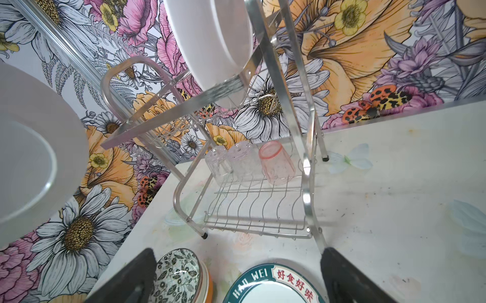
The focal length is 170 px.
The way the teal-rimmed plate seen at (270,282) must go, vertically in the frame, to land at the dish rack seen at (264,208) is up.
For the translucent pink cup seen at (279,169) versus the teal-rimmed plate seen at (270,282) in the camera frame, the vertical direction is up.
